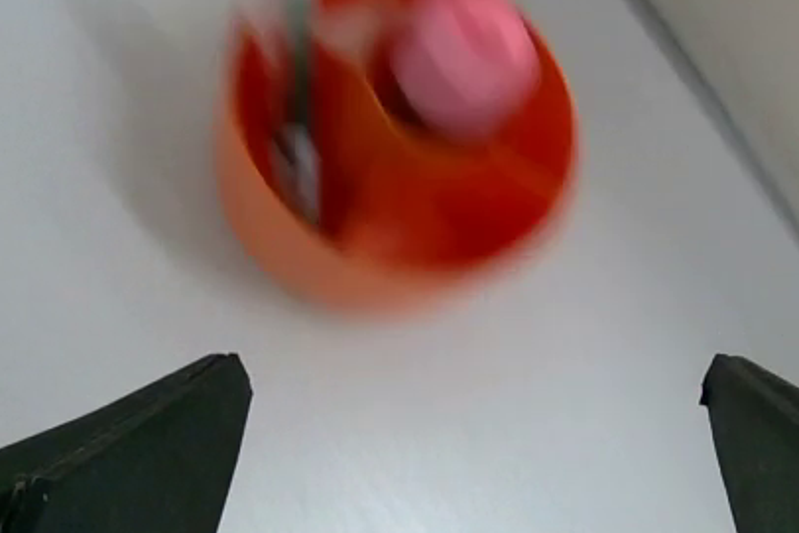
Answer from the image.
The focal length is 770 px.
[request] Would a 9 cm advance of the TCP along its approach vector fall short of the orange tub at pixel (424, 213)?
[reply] Yes
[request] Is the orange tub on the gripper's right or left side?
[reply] Left
